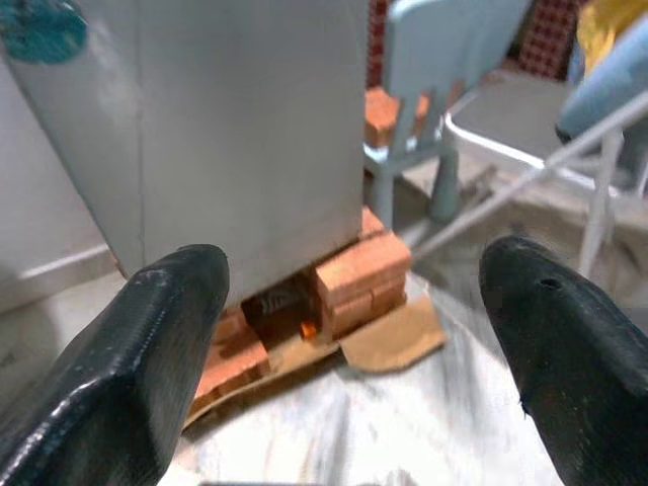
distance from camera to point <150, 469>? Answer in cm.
Roughly 6.7 cm.
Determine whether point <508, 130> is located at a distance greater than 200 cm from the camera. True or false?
false
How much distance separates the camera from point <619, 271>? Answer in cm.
It's roughly 107.8 cm from the lens.
